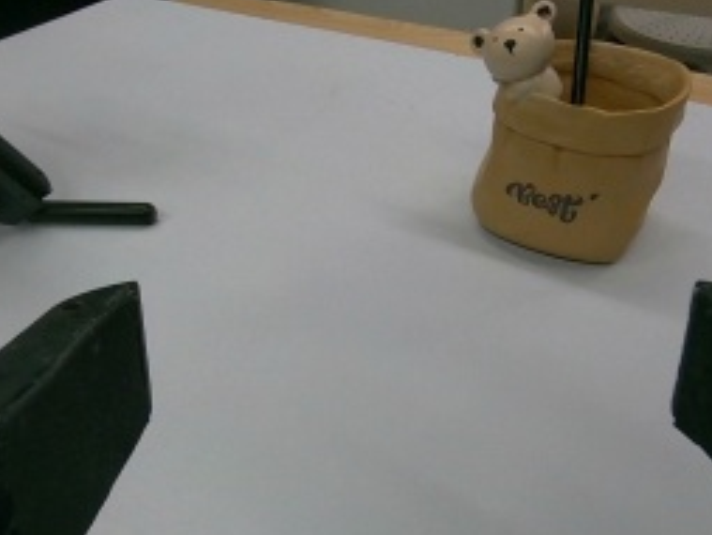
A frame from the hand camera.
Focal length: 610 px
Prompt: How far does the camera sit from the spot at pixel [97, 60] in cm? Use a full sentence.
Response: The spot at pixel [97, 60] is at a depth of 51.3 centimeters.

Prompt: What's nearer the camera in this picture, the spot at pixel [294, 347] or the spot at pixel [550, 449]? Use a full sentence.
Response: For the spot at pixel [294, 347] versus the spot at pixel [550, 449], closer to the camera is the spot at pixel [550, 449].

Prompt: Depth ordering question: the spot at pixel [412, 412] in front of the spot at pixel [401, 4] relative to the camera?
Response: yes

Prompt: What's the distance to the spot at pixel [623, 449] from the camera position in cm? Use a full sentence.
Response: From the lens, the spot at pixel [623, 449] is about 20.9 centimeters away.

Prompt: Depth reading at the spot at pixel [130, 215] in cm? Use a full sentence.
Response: From the lens, the spot at pixel [130, 215] is about 32.4 centimeters away.

